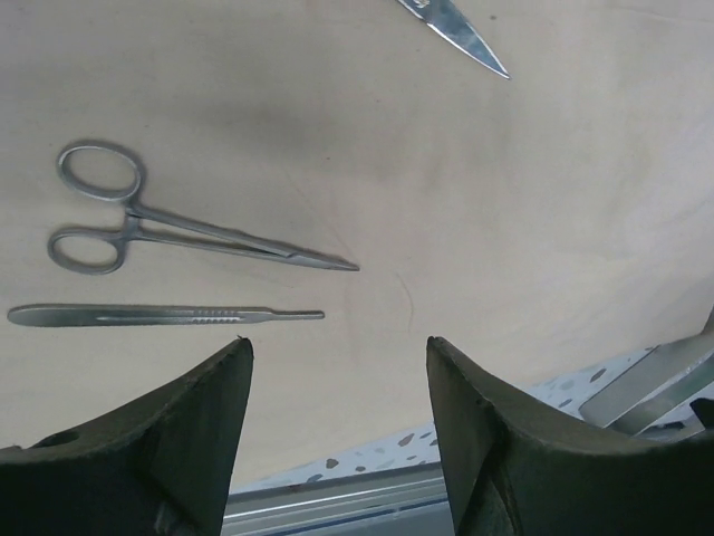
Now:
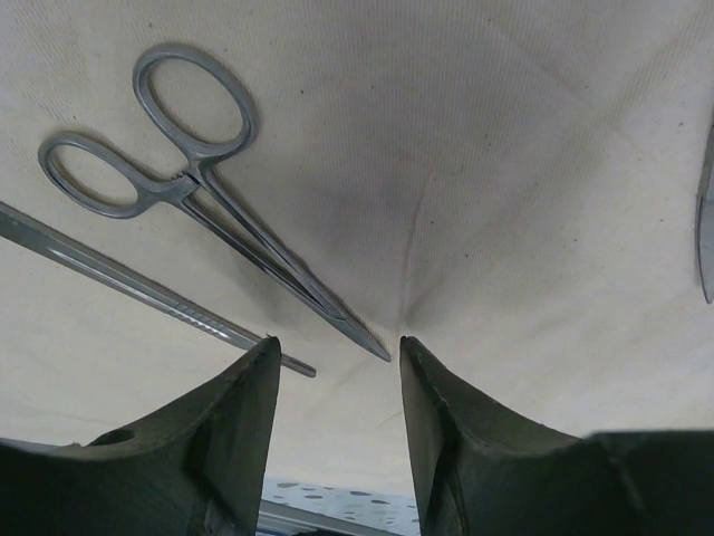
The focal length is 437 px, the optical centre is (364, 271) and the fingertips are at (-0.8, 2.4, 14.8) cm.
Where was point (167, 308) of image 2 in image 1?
[189, 320]
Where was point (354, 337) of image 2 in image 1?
[322, 266]
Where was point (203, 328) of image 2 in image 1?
[222, 321]
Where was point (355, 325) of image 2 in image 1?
[313, 256]
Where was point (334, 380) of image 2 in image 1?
[341, 311]
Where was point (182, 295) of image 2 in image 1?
[192, 305]
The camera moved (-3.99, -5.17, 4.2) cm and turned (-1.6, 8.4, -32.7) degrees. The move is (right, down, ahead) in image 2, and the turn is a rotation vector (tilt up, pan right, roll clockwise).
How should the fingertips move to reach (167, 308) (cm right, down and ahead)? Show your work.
Same point in image 1: (189, 320)
Lens distortion: small
Without the rotation = (189, 320) rotated by (1.6, -8.4, 32.7) degrees = (118, 183)
Parallax in y = 183 - 308 = -125 px
Pixels from centre = 183 - 271 = -88 px
Depth = (focal length * move down - pixels from centre * move ahead) / parallax = (437 * (-5.17) - (-88) * 4.2) / (-125) = (-2259.29 - (-369.6)) / (-125) = -1889.69 / (-125) = 15.1 cm
Right of the camera = (x - centre x) * depth / focal length = (167 - 364) * 15.1 / 437 = -6.8 cm
Down from the camera = (y - centre y) * depth / focal length = (308 - 271) * 15.1 / 437 = 1.3 cm
Offset = (right, down, depth) - fingertips = (-6.8, 1.3, 15.1) - (-0.8, 2.4, 14.8) = (-6.0, -1.1, 0.3) cm
Between the fingers? no
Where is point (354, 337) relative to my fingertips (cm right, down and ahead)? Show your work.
Same point in image 1: (322, 266)
Lens distortion: small
Without the rotation = (322, 266) rotated by (1.6, -8.4, 32.7) degrees = (272, 214)
Parallax in y = 214 - 337 = -123 px
Pixels from centre = 214 - 271 = -57 px
Depth = (focal length * move down - pixels from centre * move ahead) / parallax = (437 * (-5.17) - (-57) * 4.2) / (-123) = (-2259.29 - (-239.4)) / (-123) = -2019.89 / (-123) = 16.4 cm
Right of the camera = (x - centre x) * depth / focal length = (354 - 364) * 16.4 / 437 = -0.4 cm
Down from the camera = (y - centre y) * depth / focal length = (337 - 271) * 16.4 / 437 = 2.5 cm
Offset = (right, down, depth) - fingertips = (-0.4, 2.5, 16.4) - (-0.8, 2.4, 14.8) = (0.4, 0.1, 1.6) cm
Between the fingers? maybe
